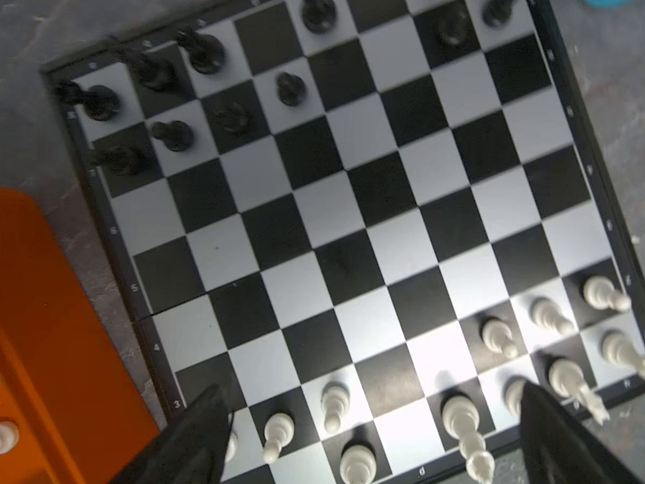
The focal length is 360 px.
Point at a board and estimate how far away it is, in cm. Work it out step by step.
Location: (366, 213)
Endpoints: (130, 311), (593, 138)
Span in the image = √((593 − 130)² + (311 − 138)²) = 494 px
Real span ≈ 27.7 cm
Distance from the camera = focal length × real span / span in the image = 360 × 27.7 / 494 = 20.2 cm
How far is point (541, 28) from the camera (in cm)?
20.4
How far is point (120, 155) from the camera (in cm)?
19.3
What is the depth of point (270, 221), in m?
0.20
